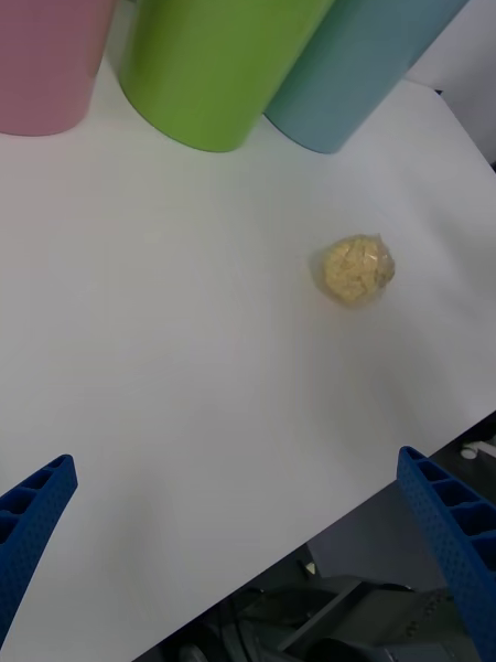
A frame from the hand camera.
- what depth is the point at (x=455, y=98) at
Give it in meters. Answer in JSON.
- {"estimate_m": 1.000}
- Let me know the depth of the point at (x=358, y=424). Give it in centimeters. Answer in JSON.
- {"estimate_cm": 37.8}
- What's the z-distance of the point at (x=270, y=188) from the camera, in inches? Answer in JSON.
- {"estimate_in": 19.0}
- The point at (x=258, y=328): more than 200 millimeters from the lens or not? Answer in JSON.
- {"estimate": true}
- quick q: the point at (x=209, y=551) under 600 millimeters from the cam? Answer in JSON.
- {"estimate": true}
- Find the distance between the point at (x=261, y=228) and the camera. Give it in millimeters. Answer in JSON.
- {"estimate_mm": 443}
